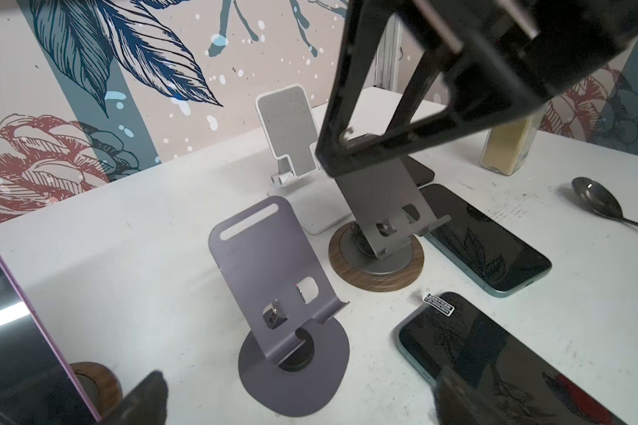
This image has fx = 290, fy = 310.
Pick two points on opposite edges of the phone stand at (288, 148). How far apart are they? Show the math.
Physical size ~ 15.6 cm
Edges: (267, 93), (320, 232)
Size in pixels = sqrt((320 - 267)**2 + (232 - 93)**2) = 149 px
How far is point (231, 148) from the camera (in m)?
0.52
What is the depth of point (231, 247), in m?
0.18
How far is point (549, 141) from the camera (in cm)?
44.4
